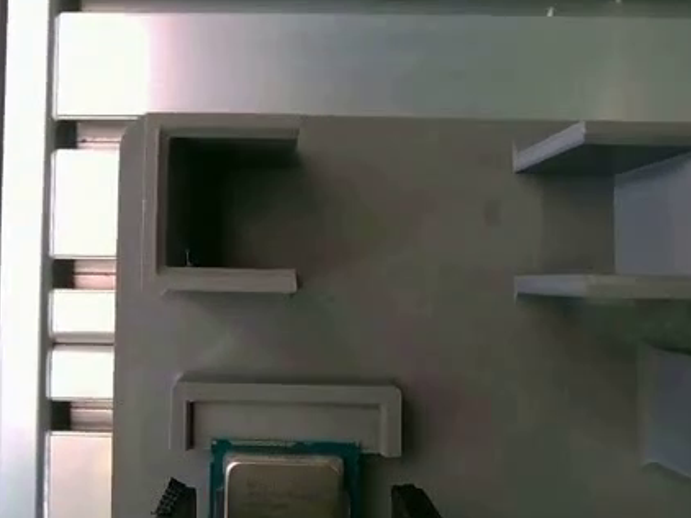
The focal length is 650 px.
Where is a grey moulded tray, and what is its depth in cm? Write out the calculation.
Position in the image: (672, 227)
Edge pixels: (626, 123), (626, 299)
Size in pixels = 299 − 123 = 176 px
Physical size ≈ 3.8 cm
Depth = focal length × physical size / size in pixels = 650 × 3.8 / 176 = 14.0 cm
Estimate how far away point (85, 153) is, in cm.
18.4
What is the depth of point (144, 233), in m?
0.138
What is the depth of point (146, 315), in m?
0.176
